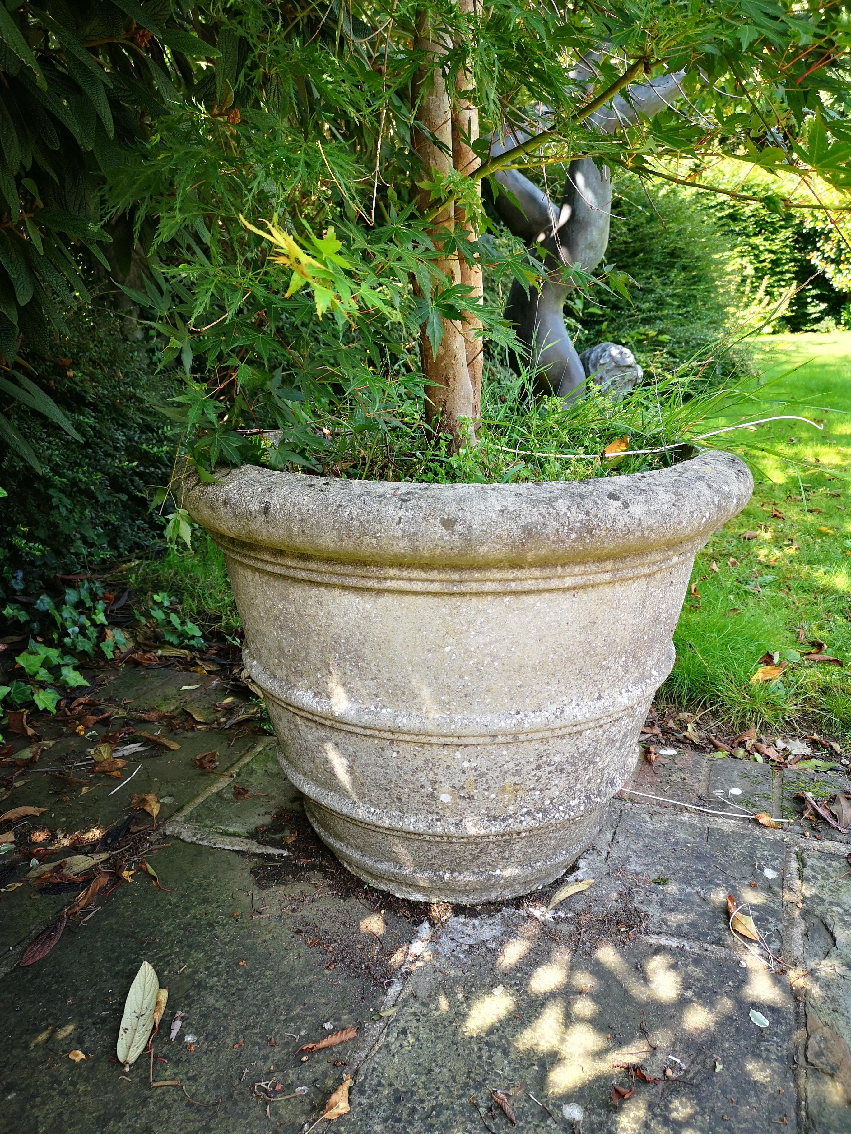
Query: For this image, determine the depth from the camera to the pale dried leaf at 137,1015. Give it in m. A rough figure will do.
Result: Approximately 1.3 m
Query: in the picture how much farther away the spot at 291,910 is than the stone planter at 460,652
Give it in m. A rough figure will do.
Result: Approximately 0.3 m
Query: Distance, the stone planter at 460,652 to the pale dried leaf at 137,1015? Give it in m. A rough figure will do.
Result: Approximately 0.6 m
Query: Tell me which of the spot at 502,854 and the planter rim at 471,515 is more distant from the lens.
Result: The spot at 502,854
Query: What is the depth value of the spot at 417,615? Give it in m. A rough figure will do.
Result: Approximately 1.2 m
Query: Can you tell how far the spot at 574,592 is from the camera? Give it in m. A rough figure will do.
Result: Approximately 1.3 m
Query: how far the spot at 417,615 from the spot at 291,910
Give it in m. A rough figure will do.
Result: Approximately 0.6 m
